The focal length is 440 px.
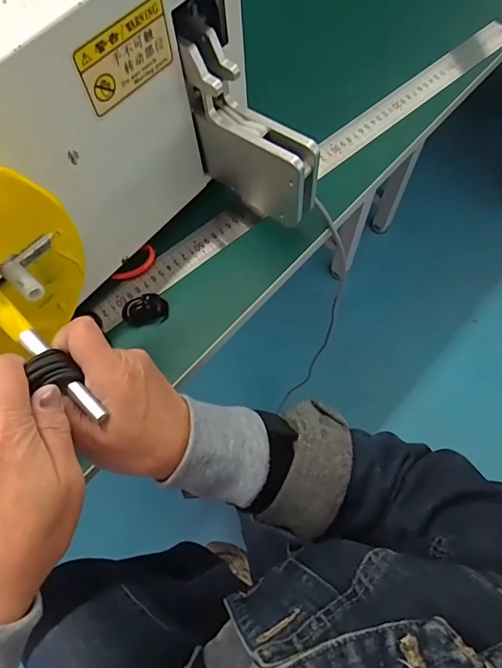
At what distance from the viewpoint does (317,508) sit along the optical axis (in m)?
0.293

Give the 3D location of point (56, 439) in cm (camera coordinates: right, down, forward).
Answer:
(-9.7, 5.3, 21.8)

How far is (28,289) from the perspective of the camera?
264 millimetres

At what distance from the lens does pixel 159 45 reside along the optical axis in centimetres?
32.1

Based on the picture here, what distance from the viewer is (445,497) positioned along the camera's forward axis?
10.88 inches

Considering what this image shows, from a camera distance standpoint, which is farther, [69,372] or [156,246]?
[156,246]

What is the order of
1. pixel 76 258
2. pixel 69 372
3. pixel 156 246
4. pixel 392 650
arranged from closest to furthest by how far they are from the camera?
pixel 392 650 → pixel 69 372 → pixel 76 258 → pixel 156 246

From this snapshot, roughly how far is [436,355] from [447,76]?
0.943 metres

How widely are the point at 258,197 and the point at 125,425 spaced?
0.282 m

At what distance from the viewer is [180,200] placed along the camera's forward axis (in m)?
0.467

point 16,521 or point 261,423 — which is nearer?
point 16,521

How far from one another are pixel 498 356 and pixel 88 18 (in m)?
1.289

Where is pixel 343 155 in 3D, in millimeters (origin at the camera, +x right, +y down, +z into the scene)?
(106, -206, 503)

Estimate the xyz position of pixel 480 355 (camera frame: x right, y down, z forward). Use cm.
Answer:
(66.6, 6.3, 126.5)

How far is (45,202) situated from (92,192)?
0.335 feet

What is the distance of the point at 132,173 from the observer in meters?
0.392

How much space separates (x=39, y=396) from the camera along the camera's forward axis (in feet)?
0.732

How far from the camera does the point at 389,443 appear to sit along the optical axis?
0.327 m

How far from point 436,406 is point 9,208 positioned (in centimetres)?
140.3

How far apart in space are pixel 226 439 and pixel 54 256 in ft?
0.554

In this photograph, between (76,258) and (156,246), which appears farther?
(156,246)

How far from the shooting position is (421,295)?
1.463 metres

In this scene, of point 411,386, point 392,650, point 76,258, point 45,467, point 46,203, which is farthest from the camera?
point 411,386
